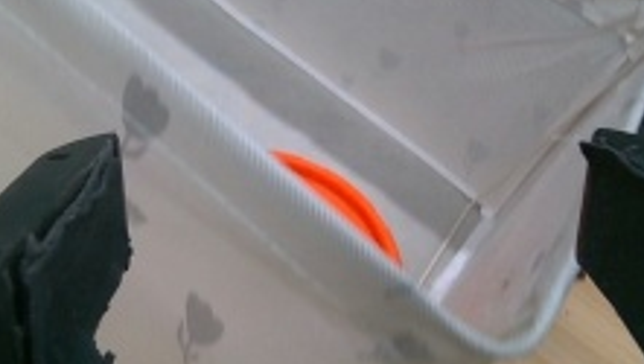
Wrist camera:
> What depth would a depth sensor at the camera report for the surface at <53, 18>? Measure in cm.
19
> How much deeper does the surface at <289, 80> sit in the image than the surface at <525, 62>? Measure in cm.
8
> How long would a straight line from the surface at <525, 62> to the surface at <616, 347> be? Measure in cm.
19
